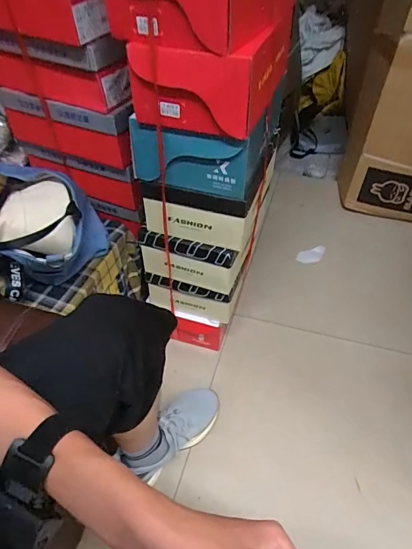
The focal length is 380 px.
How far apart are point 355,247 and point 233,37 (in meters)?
0.94

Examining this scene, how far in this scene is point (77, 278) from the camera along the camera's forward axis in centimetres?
77.7

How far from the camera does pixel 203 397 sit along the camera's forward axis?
0.86m

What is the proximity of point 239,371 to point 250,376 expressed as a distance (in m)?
0.03

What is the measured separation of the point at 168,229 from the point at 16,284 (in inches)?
12.00

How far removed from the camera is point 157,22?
532 millimetres

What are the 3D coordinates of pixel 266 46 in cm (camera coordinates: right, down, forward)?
(8.5, -31.8, 55.6)

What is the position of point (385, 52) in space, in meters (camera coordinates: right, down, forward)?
(0.635, -0.782, 1.400)

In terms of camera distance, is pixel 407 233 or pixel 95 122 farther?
pixel 407 233

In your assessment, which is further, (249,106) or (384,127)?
(384,127)

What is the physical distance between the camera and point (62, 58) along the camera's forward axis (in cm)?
67.9

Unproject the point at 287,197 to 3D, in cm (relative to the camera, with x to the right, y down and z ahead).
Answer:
(30.6, -28.5, 144.1)

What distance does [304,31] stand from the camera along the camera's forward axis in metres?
1.60

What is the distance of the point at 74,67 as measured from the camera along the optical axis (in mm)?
697

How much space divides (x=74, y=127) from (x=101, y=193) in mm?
167

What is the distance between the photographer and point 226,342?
1037 millimetres

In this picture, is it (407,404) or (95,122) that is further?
(407,404)

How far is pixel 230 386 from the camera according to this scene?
0.94 meters

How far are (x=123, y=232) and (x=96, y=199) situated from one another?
0.456ft

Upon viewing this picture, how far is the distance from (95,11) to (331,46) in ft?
4.62

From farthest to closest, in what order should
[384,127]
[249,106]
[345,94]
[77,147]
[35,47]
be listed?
1. [345,94]
2. [384,127]
3. [77,147]
4. [35,47]
5. [249,106]

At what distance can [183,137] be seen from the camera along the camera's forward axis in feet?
2.11

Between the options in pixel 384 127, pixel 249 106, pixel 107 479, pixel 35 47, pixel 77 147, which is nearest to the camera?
pixel 107 479
